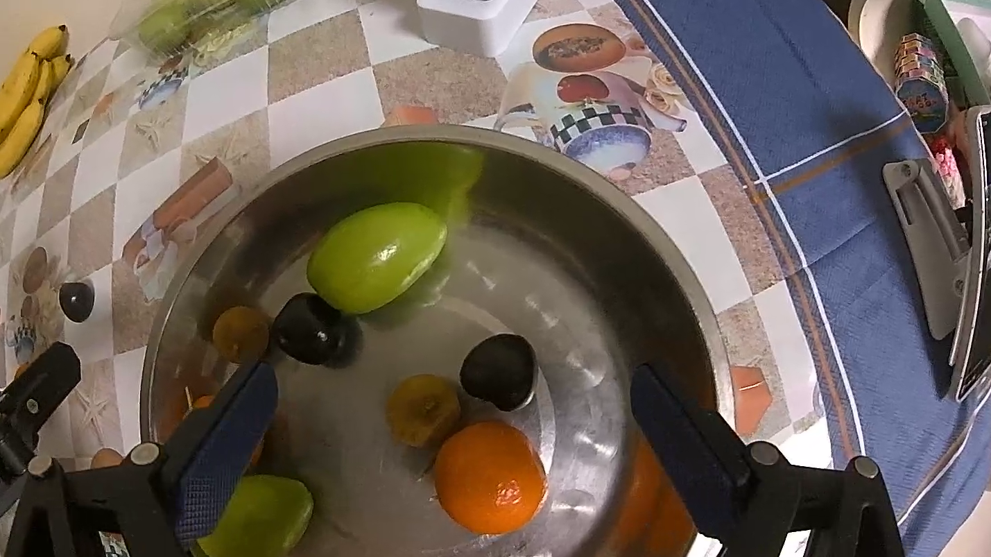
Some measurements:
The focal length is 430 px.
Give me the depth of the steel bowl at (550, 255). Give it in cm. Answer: 16.5 centimetres
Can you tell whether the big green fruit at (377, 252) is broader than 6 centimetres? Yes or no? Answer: no
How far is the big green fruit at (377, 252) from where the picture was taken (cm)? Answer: 15.0 centimetres
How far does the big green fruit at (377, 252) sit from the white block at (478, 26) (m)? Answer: 0.126 metres
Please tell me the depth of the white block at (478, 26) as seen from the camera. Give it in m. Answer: 0.193 metres
